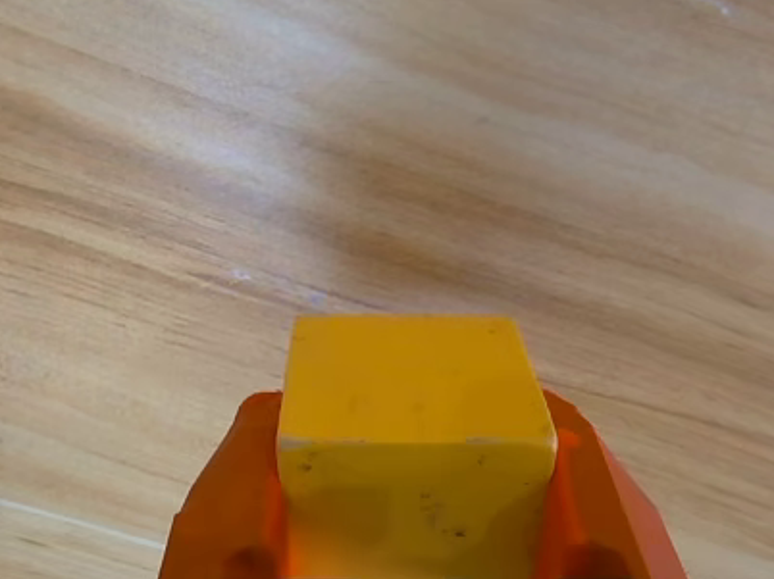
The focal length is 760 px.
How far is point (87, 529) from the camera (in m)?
0.240
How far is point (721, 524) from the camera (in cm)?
23.3
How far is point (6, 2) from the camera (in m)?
0.161
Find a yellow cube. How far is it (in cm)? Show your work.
Pixel: (418, 441)
Endpoints: (278, 458), (553, 458)
Span in the image = 553 - 278 = 275 px
Actual span ~ 4.1 cm
Depth = focal length * actual span / span in the image = 760 * 4.1 / 275 = 11.3 cm
